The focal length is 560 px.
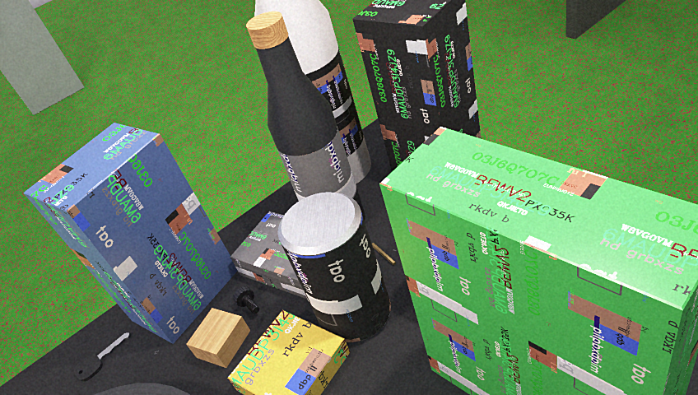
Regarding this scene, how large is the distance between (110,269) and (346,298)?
0.647ft

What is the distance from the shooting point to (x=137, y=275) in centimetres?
48.0

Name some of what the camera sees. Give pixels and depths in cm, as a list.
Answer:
- bolt [245,299]: 53.3 cm
- box [290,360]: 45.9 cm

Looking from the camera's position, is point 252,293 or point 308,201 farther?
point 252,293

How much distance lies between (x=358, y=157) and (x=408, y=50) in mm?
177

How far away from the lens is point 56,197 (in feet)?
1.421

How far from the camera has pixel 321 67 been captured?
1.773 ft

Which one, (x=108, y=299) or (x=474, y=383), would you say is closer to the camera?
(x=474, y=383)

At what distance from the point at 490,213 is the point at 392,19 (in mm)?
245

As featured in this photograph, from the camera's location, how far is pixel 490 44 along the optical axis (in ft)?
7.191

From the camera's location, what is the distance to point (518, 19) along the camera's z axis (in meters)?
2.284

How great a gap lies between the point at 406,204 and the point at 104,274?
31.1cm

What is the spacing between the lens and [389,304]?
1.612 feet

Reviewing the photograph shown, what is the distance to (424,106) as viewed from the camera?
50.2cm

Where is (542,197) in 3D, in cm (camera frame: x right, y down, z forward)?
(9.5, 0.0, 27.7)

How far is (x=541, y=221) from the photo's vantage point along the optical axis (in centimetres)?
26.6

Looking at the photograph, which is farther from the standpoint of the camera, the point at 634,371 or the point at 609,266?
the point at 634,371

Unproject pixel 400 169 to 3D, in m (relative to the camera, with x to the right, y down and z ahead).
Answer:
(0.029, -0.016, 0.320)
